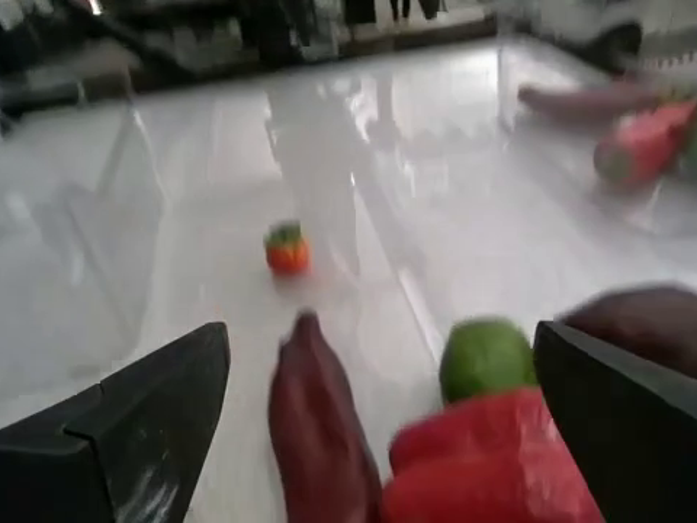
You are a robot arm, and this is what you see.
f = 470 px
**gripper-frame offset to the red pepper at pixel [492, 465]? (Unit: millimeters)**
41 right, 61 down, 26 forward

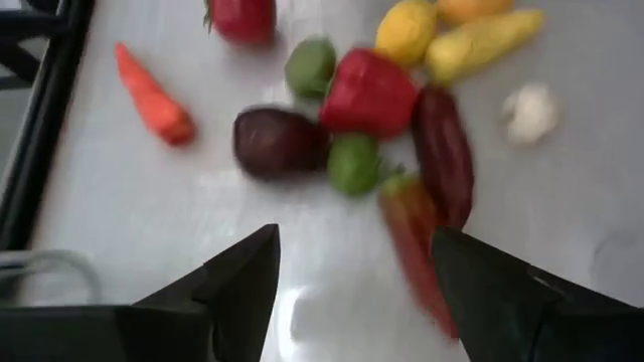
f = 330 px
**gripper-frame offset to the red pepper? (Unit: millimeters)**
22 right, 36 up, 161 forward

